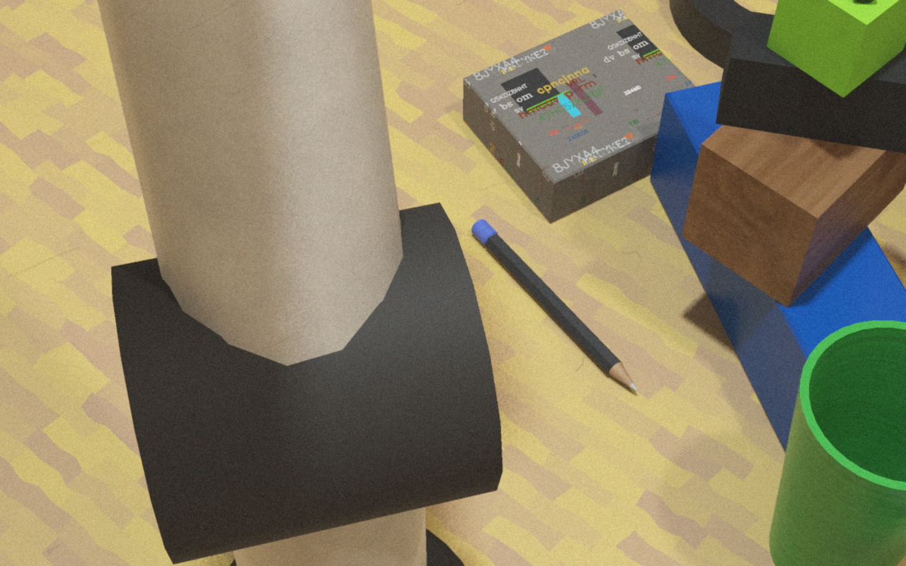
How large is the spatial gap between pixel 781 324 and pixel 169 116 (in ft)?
1.04

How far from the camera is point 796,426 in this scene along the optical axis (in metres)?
0.47

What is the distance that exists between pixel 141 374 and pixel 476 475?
84mm

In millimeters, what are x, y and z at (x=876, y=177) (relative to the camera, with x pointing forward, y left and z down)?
(532, -159, -39)

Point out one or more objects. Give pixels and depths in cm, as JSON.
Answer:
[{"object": "block", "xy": [785, 204], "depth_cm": 50.8}, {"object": "box", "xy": [575, 112], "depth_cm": 64.6}]

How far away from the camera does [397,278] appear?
1.095 feet

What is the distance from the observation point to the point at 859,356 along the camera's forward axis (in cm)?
49.2

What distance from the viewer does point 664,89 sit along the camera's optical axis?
0.66 meters

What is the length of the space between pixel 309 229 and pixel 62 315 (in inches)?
13.20

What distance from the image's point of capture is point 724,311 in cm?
60.5

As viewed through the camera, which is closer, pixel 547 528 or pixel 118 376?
pixel 547 528

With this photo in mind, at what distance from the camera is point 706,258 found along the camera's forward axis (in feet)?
2.00

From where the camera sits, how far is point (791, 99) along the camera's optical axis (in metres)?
0.51

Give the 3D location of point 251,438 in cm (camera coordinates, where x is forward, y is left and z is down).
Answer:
(32.3, 4.6, 3.5)

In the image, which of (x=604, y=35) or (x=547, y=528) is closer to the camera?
(x=547, y=528)

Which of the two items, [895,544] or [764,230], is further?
[764,230]

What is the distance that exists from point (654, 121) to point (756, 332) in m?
0.12

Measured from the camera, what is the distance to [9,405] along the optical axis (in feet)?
1.93
